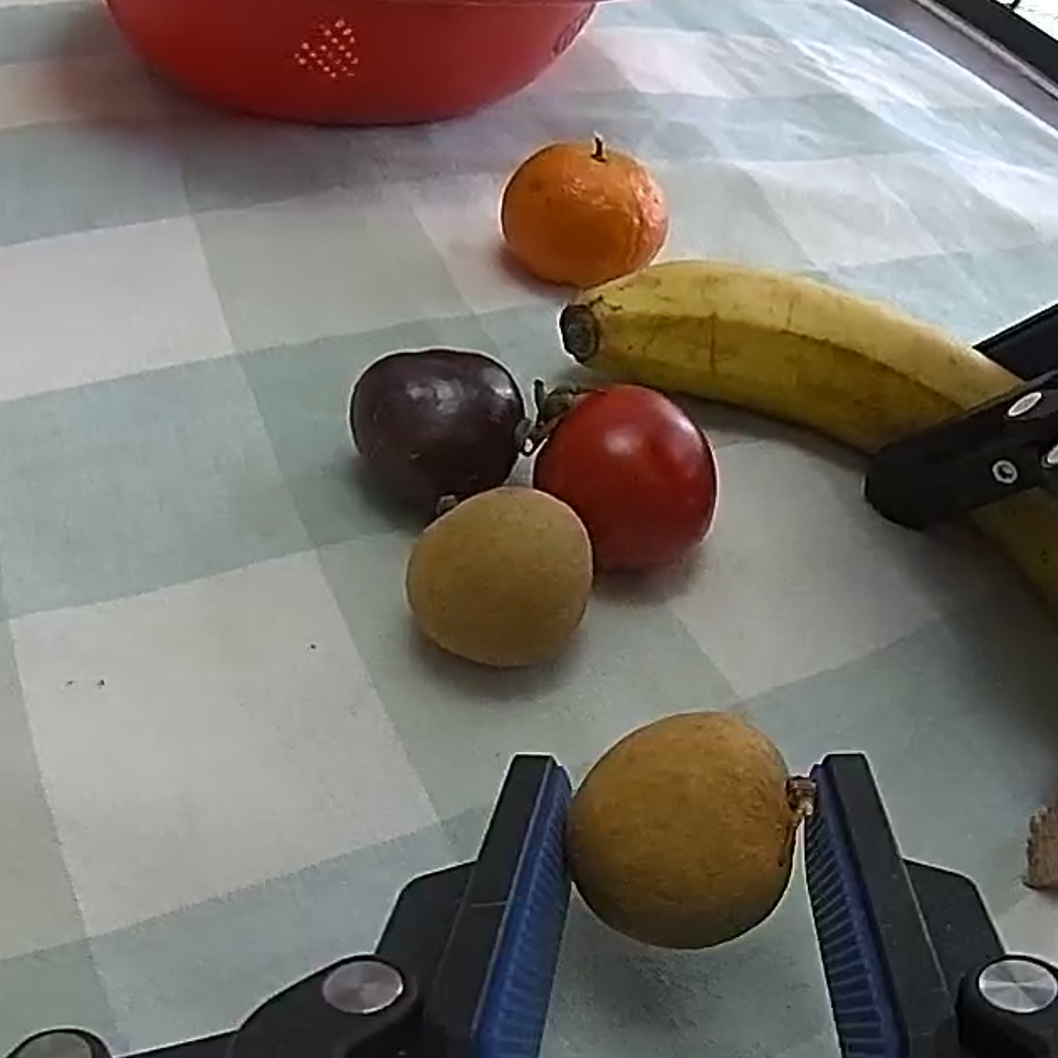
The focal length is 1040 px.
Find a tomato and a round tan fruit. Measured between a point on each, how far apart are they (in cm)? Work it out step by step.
Tomato: pixel (628, 460), depth: about 17.0 cm
Round tan fruit: pixel (684, 825), depth: about 10.7 cm
Offset across the image: about 4.3 cm
Depth offset = 17.0 - 10.7 = 6.3 cm
Straight-line distance = sqrt(offset across the image^2 + depth offset^2) = sqrt(4.3^2 + 6.3^2) = 7.6 cm
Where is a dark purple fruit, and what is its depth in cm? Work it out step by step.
Location: (442, 424)
Opposite edges: (361, 456), (517, 389)
Apparent size = sqrt((517 - 361)^2 + (456 - 389)^2) = 170 px
Physical size: about 2.9 cm
Distance from the camera = focal length * physical size / apparent size = 1040 * 2.9 / 170 = 17.7 cm
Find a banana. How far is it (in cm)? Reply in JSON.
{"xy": [786, 346], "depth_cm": 21.0}
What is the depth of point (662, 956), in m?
0.134
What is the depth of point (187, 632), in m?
0.147
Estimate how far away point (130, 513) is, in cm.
15.8
